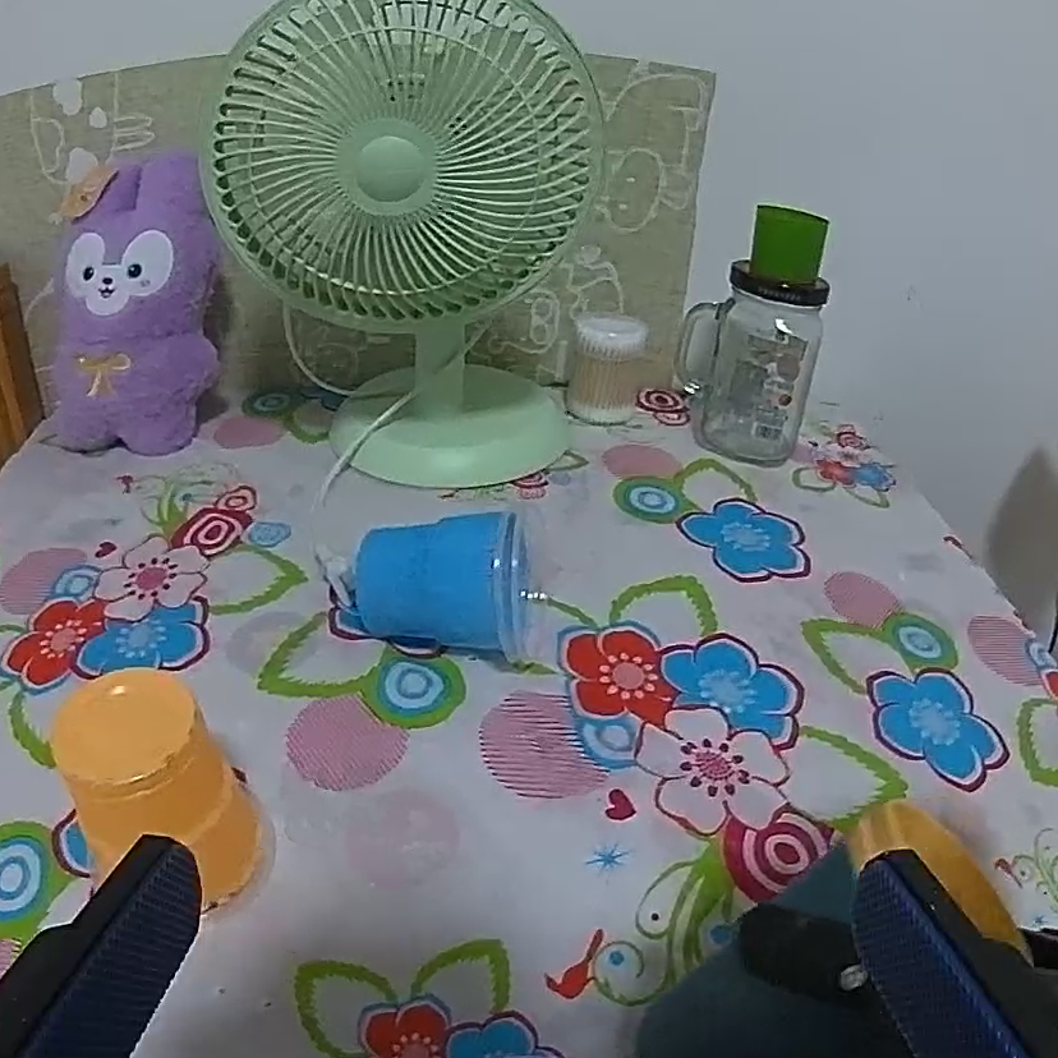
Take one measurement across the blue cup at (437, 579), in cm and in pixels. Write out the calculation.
Physical size ≈ 6.1 cm
Edges: (435, 647), (440, 519)
Apparent size = √((440 − 435)² + (647 − 519)²) = 128 px
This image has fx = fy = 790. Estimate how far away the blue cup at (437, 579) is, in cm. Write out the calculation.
Distance = focal length × physical size ÷ apparent size = 790 × 6.1 ÷ 128 = 37.6 cm
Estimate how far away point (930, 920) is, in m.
0.09
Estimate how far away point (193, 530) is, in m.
0.47
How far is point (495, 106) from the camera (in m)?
0.34
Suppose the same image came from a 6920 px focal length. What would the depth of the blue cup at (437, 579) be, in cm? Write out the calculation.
Distance = focal length × physical size ÷ apparent size = 6920 × 6.1 ÷ 128 = 329.8 cm
